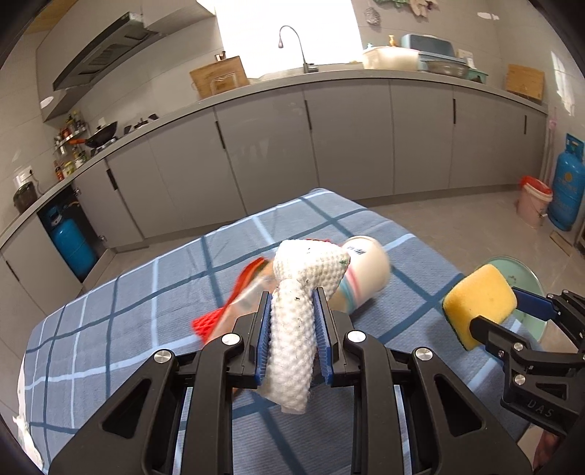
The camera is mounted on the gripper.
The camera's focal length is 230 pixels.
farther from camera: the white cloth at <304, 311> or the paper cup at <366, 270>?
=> the paper cup
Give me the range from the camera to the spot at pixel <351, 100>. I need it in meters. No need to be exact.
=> about 0.88 meters
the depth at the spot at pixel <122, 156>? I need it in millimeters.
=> about 1004 millimeters
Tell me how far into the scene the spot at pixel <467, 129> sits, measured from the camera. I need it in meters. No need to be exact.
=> about 0.88 meters
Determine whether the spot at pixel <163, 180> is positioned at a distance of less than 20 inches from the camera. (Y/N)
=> N
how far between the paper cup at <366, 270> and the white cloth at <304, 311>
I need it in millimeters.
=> about 111 millimeters
